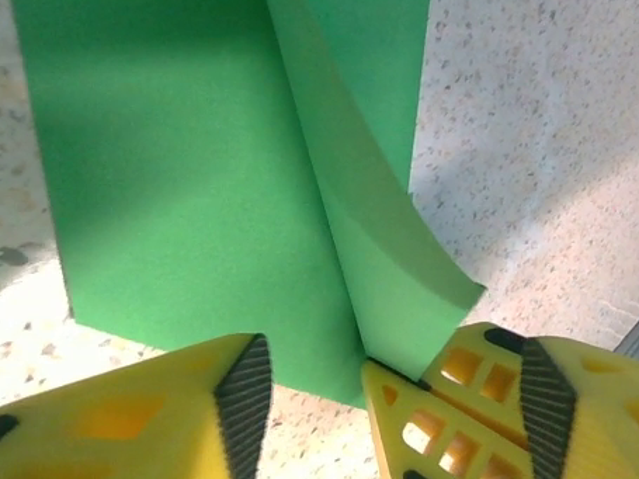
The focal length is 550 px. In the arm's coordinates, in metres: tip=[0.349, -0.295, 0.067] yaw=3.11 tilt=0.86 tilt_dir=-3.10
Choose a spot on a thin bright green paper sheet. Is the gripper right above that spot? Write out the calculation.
Thin bright green paper sheet: at (224, 76)
Going straight down, the gripper lands at: (217, 246)
Offset right in the image ≈ 0.007 m
Offset up in the image ≈ 0.038 m
Image right, in the arm's axes = (cos(yaw), sin(yaw)) = (cos(3.11), sin(3.11)) = (-1.000, 0.032)
Image up, in the arm's axes = (-sin(yaw), cos(yaw)) = (-0.032, -1.000)
Move = offset right × image right + offset up × image up = 0.007 × (-1.000, 0.032) + 0.038 × (-0.032, -1.000) = (-0.008, -0.038) m
Target = tip + move = (0.349, -0.295) + (-0.008, -0.038) = (0.341, -0.333) m
Length of the move = √((-0.008)² + (-0.038)²) = 0.039 m
Lined up (within 0.02 m)? 0.039 ≥ 0.02, so no
